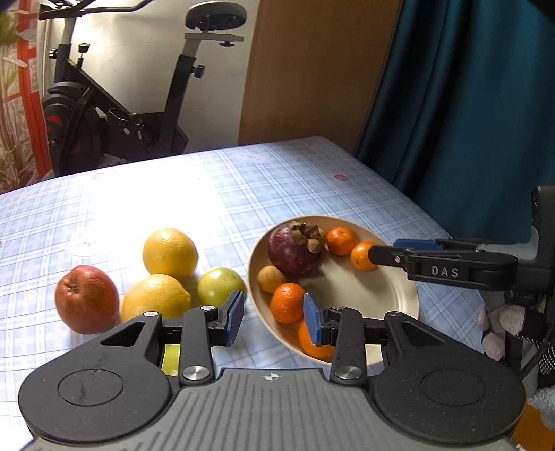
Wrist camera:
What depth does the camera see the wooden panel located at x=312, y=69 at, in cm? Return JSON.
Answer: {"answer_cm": 51.8}
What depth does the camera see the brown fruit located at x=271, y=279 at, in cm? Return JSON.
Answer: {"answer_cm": 25.3}
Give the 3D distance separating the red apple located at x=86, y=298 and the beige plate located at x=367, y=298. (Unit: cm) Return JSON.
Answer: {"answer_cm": 28.5}
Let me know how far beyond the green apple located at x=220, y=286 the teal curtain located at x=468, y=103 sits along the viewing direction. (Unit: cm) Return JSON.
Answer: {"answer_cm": 13.1}
